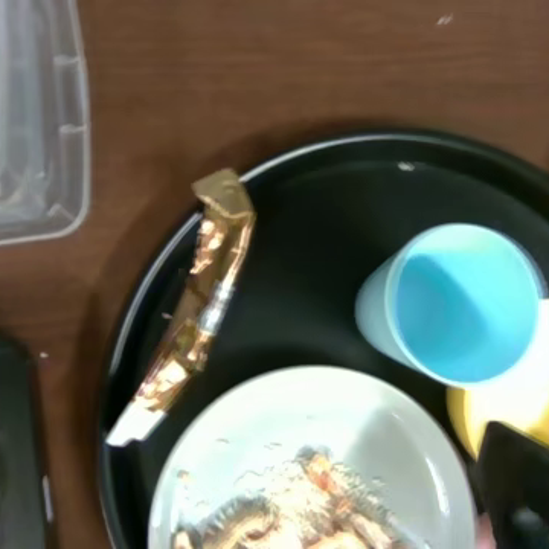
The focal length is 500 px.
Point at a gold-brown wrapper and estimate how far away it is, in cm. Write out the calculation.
Pixel: (223, 234)
Edges: (165, 411), (233, 170)
Apparent size = √((233 - 165)² + (411 - 170)²) = 250 px
Physical size ≈ 14.1 cm
Distance from the camera = focal length · physical size / apparent size = 500 · 14.1 / 250 = 28.2 cm
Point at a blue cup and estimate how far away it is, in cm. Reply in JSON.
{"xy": [450, 298], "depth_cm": 29.1}
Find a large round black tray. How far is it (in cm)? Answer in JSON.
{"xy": [356, 191], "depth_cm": 32.6}
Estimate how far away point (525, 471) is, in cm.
7.9
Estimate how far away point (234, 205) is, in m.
0.278
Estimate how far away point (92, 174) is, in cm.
31.8
